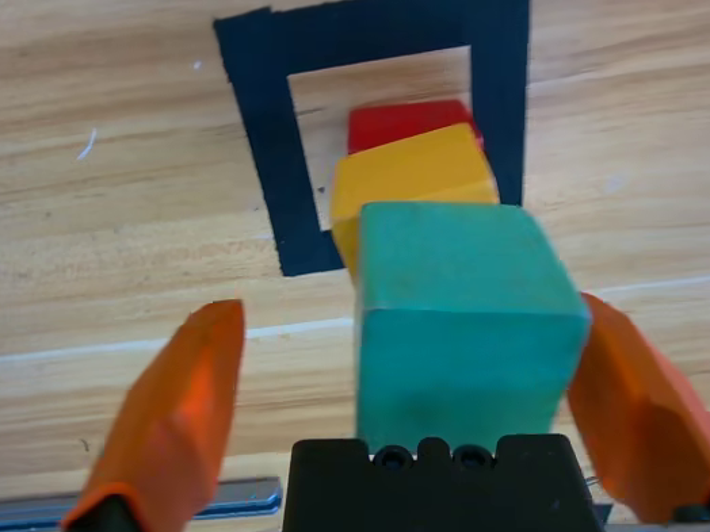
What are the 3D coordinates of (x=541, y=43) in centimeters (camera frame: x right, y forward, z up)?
(6.2, 17.9, 7.4)

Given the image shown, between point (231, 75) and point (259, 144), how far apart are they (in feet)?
0.085

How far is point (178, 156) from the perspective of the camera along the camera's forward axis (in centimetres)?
20.2

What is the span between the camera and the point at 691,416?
8.7 cm

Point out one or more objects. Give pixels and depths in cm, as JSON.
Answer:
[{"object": "green block", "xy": [460, 294], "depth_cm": 10.2}]

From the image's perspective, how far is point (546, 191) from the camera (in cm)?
20.9

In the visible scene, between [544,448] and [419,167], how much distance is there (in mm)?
82

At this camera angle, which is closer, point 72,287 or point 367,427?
point 367,427

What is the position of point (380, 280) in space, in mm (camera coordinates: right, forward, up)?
(5, 105, -3)

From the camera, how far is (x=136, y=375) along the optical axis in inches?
10.48

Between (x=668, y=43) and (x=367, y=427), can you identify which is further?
(x=668, y=43)

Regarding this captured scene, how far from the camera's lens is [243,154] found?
20.1 centimetres

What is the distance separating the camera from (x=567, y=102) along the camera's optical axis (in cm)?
18.9

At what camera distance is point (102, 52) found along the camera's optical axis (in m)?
0.182

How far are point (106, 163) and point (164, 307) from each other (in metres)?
0.070

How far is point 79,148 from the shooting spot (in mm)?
200

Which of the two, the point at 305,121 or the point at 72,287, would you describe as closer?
the point at 305,121

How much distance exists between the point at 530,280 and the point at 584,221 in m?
0.129
